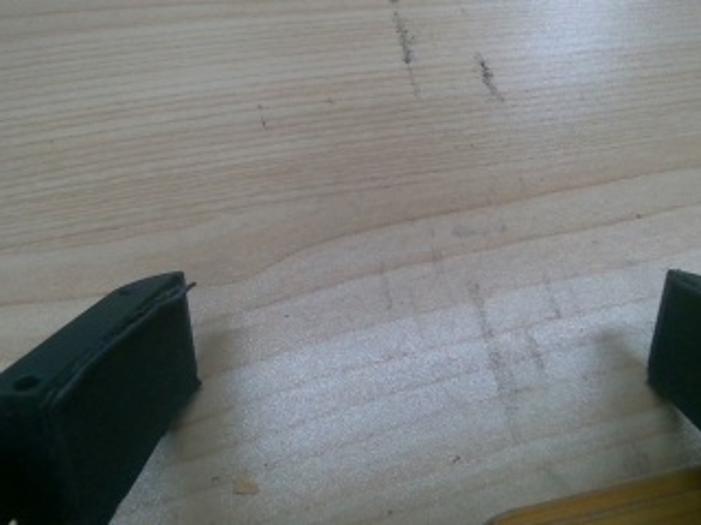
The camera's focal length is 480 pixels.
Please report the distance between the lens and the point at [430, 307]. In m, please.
0.105 m

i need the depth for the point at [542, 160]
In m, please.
0.121 m

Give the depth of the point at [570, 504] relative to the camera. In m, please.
0.085 m

